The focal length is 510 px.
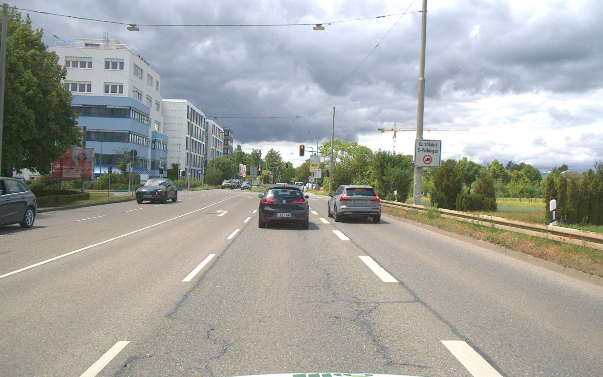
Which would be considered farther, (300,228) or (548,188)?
(548,188)

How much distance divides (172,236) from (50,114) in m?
27.9

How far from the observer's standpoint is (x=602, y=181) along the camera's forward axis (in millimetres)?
52075

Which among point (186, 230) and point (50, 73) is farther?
point (50, 73)

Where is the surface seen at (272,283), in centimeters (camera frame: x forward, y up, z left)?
(788, -145, 52)

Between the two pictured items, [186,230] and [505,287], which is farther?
[186,230]

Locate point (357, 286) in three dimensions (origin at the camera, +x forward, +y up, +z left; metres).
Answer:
(7.76, -1.47, -0.78)

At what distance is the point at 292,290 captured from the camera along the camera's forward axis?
733 centimetres

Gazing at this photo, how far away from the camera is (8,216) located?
48.3ft

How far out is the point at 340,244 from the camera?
13.0 m

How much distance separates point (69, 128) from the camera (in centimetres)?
3666

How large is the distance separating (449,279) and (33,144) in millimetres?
33304

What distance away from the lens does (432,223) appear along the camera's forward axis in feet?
58.6

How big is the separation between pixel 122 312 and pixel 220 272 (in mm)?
2824

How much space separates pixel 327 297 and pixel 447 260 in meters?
4.44

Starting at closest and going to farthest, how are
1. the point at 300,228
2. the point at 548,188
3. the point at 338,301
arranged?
the point at 338,301
the point at 300,228
the point at 548,188

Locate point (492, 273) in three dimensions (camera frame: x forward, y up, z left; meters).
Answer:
(9.05, -1.49, -3.32)

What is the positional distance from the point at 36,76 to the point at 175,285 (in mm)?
31114

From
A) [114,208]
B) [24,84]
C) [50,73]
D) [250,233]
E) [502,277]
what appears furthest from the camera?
[50,73]

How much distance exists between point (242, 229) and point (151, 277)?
331 inches

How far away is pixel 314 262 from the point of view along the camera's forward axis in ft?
33.0

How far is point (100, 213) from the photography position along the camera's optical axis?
24.3 m

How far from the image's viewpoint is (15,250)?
11.3 meters
